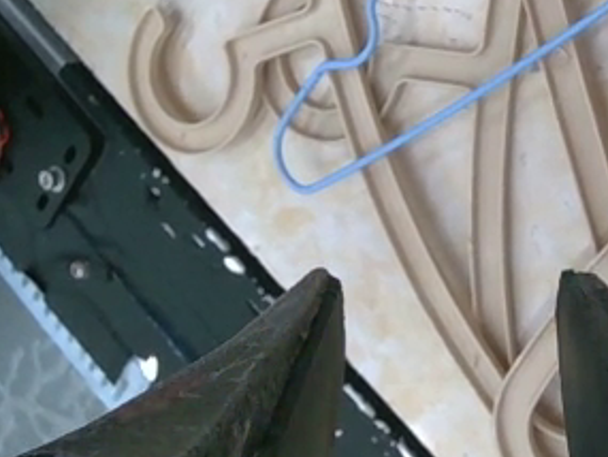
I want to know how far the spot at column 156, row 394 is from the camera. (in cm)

~9.9 centimeters

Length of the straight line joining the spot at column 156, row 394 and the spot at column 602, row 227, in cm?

~28.5 centimeters

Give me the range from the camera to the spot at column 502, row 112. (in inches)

~14.5 inches

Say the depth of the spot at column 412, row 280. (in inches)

~15.7 inches

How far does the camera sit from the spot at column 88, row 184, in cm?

~51.7 centimeters

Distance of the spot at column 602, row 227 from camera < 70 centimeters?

yes

